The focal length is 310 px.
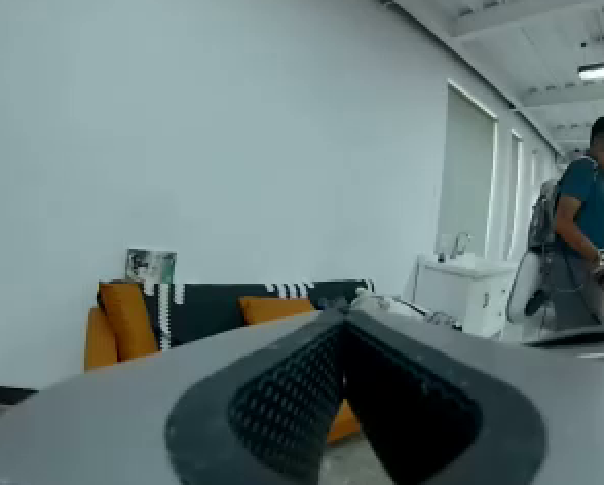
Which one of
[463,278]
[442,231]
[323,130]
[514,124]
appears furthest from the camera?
[514,124]

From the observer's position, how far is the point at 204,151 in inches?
54.55

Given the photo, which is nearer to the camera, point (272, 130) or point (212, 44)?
point (212, 44)

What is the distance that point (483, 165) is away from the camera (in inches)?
121.26

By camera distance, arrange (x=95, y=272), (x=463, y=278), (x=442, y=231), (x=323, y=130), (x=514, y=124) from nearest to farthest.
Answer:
(x=95, y=272) < (x=323, y=130) < (x=463, y=278) < (x=442, y=231) < (x=514, y=124)

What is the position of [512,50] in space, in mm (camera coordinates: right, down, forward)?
(2161, -1860, 2293)

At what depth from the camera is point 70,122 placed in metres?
1.052

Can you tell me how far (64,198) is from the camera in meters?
1.105

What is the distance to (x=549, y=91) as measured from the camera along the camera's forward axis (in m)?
2.945

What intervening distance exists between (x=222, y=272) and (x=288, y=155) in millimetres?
694

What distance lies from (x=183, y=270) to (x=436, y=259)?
189.4 centimetres

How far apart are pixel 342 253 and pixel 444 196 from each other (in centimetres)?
131.9

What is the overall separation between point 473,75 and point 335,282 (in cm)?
278.0

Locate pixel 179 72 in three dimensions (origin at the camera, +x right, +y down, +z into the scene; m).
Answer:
(-0.585, -0.741, 1.239)

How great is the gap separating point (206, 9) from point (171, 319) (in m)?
1.458

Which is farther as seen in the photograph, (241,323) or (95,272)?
(241,323)

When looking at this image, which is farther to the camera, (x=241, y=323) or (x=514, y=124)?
(x=514, y=124)

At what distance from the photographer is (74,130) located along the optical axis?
106.9 cm

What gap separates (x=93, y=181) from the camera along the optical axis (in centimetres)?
115.6

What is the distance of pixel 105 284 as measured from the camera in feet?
3.722

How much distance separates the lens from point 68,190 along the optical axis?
3.637 feet

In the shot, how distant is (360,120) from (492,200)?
2383 mm

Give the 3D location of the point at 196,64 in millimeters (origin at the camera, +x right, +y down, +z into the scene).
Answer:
(-525, -804, 1269)
